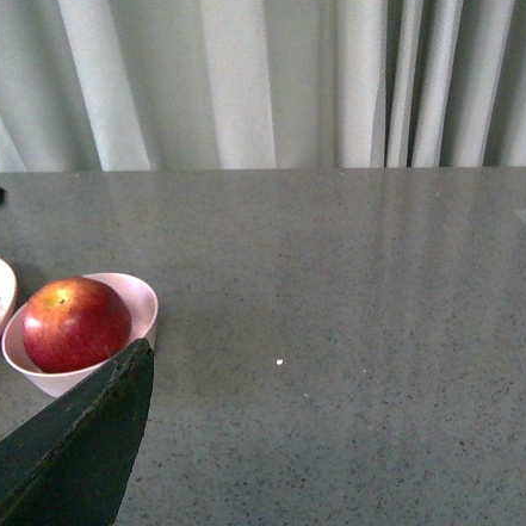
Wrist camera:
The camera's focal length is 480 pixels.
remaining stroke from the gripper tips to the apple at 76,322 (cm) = 19.6
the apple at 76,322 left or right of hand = left
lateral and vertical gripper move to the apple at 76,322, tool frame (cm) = left 18.1, down 15.4
